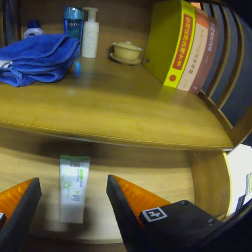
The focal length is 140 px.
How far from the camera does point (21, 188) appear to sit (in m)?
0.095

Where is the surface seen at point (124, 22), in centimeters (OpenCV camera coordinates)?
(4.2, -41.5, 39.2)

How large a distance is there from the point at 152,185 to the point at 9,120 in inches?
11.08

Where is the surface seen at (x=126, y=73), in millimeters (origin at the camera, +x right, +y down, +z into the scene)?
(9, -151, 353)

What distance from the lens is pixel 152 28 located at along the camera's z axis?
373mm

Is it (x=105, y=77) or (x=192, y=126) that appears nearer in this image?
(x=192, y=126)

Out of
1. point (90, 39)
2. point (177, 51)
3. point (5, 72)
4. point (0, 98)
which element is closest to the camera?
point (0, 98)

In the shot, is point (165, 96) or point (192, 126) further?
point (165, 96)

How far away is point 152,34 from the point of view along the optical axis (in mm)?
381

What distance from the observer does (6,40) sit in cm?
25.1

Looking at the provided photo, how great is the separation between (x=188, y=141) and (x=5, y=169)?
0.326m

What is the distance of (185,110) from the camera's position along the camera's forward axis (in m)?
0.280

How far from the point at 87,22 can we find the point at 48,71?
29.8 centimetres

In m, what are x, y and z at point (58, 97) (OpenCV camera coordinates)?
(-0.103, -0.053, 0.204)

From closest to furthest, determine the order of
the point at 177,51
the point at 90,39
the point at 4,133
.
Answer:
the point at 4,133
the point at 177,51
the point at 90,39

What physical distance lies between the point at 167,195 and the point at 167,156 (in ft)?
0.351

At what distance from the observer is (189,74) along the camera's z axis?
0.347 metres

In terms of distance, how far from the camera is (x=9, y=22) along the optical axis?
0.222 m

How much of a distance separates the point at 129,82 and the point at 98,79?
2.69 inches

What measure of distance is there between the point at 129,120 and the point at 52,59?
193 mm

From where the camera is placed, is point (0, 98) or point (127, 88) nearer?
point (0, 98)

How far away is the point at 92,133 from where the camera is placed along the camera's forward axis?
169 millimetres

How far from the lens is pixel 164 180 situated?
285mm
